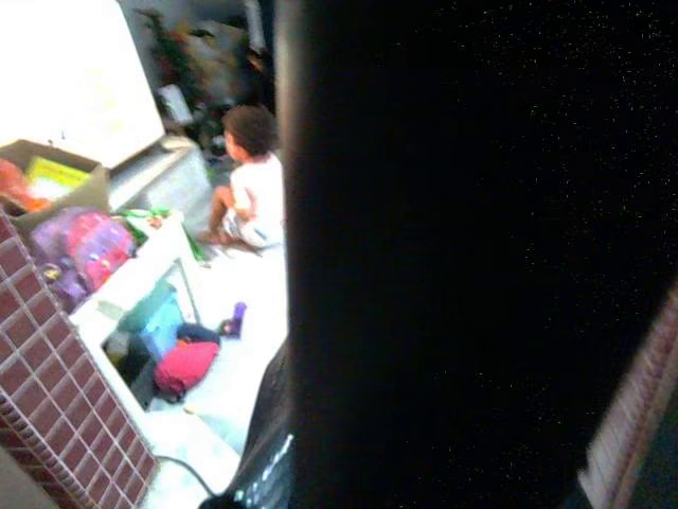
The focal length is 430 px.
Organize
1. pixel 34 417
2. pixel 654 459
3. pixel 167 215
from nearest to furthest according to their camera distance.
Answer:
pixel 654 459 < pixel 34 417 < pixel 167 215

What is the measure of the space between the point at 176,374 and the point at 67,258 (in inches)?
16.31

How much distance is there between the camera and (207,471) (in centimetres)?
91.8

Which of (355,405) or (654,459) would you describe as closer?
(355,405)

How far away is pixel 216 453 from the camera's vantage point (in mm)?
951

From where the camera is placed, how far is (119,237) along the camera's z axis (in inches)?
37.17

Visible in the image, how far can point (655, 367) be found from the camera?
45.6 centimetres

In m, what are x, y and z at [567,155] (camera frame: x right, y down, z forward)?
(0.027, -0.011, 0.050)

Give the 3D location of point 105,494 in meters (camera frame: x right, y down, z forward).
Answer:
(-0.425, 0.446, 0.784)

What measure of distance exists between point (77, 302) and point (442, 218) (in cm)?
93.3

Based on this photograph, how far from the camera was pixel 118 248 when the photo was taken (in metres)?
0.926

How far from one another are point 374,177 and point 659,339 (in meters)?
0.523

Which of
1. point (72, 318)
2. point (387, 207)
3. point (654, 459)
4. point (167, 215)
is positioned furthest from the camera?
point (167, 215)

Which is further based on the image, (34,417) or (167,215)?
(167,215)

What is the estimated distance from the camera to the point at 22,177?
1044 millimetres

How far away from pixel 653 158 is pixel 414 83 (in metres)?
0.029

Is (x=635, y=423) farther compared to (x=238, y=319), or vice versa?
(x=238, y=319)

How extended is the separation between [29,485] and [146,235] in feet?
1.726

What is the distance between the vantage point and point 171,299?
3.921 ft

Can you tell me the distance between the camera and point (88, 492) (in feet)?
2.445

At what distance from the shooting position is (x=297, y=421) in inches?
2.56

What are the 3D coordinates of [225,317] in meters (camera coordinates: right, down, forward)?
(-0.355, 0.211, 1.344)

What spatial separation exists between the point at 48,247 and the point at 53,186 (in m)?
0.340
